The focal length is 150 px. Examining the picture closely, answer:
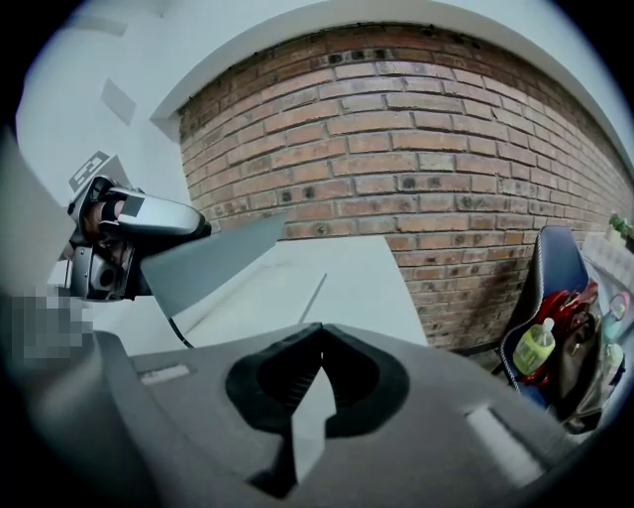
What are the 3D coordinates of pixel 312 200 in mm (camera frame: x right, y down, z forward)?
(-23, -150, 449)

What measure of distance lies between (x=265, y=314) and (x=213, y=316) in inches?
3.71

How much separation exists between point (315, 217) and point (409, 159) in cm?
32.3

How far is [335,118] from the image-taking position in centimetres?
34.1

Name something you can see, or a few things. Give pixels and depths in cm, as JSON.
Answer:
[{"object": "page", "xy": [267, 288], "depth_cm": 26.2}]

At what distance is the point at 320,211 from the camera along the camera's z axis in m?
0.46

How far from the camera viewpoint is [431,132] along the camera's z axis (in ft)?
0.96

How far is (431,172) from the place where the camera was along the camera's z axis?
1.100ft

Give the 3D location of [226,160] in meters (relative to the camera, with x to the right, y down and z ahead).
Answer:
(-0.345, -0.329, 0.455)

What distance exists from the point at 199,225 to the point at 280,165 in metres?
0.40

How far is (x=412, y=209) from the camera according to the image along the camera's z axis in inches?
15.33

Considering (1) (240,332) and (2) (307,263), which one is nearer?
(1) (240,332)

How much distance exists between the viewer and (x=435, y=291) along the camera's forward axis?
18.37 inches

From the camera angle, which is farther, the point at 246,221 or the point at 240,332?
the point at 246,221

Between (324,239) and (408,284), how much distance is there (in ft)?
1.10

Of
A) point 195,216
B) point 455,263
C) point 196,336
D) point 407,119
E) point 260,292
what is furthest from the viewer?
point 455,263

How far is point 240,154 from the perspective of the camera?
0.44m

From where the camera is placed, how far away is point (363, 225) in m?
0.44
